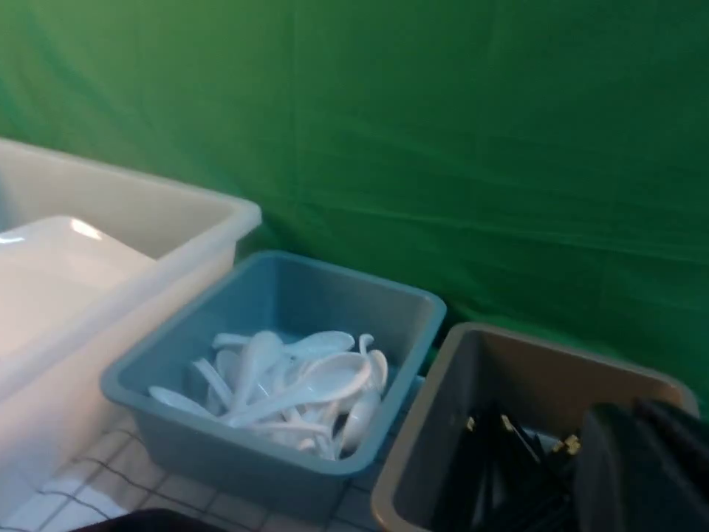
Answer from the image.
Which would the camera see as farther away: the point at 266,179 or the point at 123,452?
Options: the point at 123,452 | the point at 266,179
the point at 266,179

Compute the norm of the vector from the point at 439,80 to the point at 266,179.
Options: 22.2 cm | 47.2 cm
22.2 cm

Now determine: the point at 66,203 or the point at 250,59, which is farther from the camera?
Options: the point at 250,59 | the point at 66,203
the point at 66,203

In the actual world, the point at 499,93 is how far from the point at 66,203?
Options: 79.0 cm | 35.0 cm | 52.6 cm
52.6 cm

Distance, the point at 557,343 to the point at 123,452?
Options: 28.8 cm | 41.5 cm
41.5 cm

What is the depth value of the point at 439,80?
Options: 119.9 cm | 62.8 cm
62.8 cm

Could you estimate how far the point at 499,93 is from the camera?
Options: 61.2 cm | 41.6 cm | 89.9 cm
61.2 cm

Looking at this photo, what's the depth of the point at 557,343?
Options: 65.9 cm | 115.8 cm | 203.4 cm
65.9 cm

